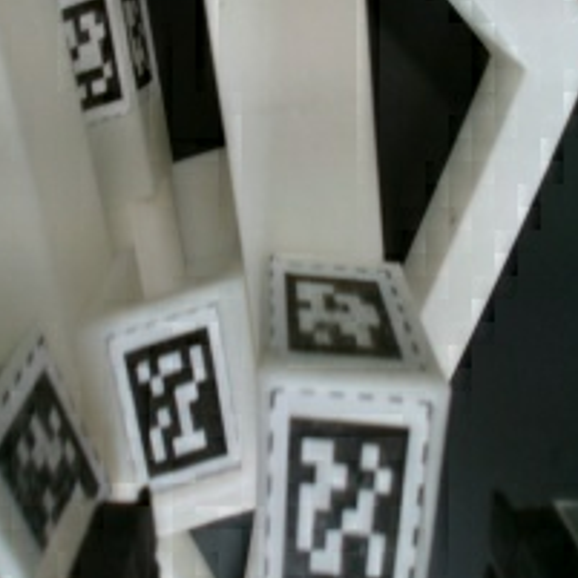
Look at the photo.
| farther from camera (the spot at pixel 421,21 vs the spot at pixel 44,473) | the spot at pixel 421,21 |
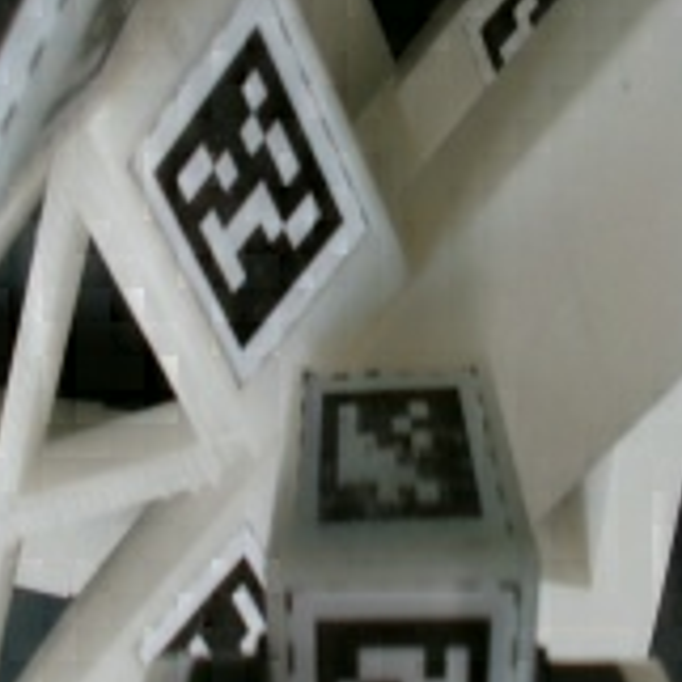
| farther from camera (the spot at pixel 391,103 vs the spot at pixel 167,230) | the spot at pixel 391,103 |
